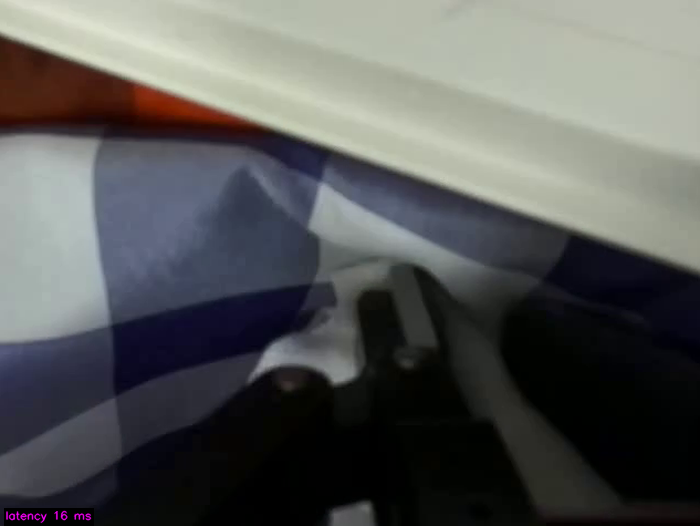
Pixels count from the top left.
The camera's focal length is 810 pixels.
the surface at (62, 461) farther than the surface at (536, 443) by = 0.094m.
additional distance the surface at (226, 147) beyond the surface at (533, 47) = 0.053m.
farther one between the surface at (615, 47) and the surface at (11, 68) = The surface at (11, 68).
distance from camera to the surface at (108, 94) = 0.163m.
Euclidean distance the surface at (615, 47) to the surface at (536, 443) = 0.052m.
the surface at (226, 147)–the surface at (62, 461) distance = 0.092m.
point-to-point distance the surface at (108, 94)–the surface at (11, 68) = 0.021m.
